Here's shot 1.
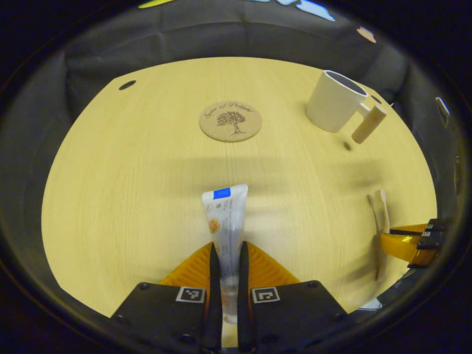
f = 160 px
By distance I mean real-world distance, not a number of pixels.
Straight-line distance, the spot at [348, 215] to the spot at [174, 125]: 30.2 cm.
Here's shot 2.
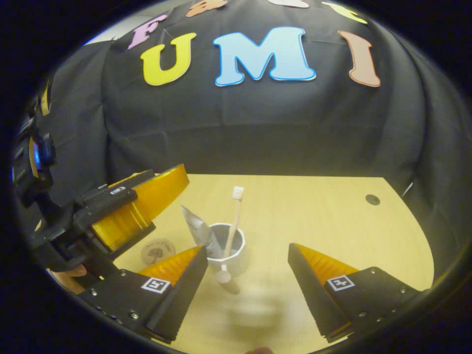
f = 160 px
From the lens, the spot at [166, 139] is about 67.8 cm away.
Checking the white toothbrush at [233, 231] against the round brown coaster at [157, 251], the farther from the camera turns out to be the round brown coaster.
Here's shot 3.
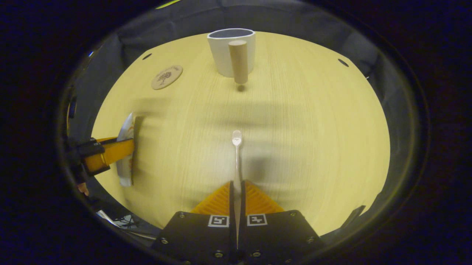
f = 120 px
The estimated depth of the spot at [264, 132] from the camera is 16.8 cm.
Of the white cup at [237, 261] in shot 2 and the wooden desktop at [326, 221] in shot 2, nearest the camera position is the white cup.
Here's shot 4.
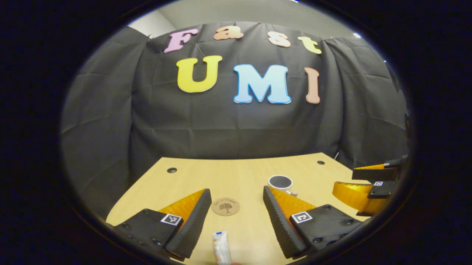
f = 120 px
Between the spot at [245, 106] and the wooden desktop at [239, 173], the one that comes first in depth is the wooden desktop at [239, 173].
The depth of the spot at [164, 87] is 74.8 cm.
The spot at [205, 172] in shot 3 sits 15.7 cm from the camera.
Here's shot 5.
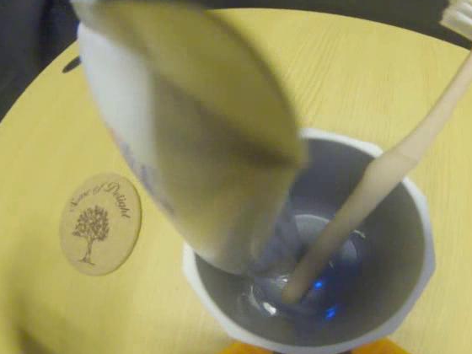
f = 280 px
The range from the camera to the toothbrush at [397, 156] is 6.5 cm.
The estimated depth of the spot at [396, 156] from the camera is 6.6 cm.
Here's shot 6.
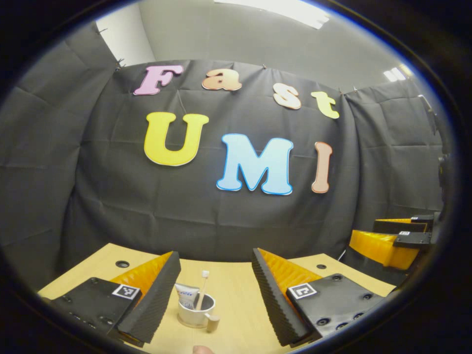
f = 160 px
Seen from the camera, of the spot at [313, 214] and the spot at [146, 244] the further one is the spot at [313, 214].
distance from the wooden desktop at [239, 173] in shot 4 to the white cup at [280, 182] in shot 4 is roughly 24.0 cm
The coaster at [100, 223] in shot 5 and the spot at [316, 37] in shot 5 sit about 29.6 cm from each other.
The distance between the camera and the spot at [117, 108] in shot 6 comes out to 76.4 cm.
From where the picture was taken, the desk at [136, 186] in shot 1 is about 17.8 cm away.
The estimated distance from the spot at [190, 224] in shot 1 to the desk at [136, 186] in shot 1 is 9.4 cm.
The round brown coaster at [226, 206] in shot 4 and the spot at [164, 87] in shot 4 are 99.2 cm apart.
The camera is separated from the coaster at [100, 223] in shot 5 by 19.8 cm.
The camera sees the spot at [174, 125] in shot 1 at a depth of 22.4 cm.
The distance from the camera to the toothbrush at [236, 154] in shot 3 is 16.1 cm.
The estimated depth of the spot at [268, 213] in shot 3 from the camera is 7.7 cm.
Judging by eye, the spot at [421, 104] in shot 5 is 19.5 cm from the camera.
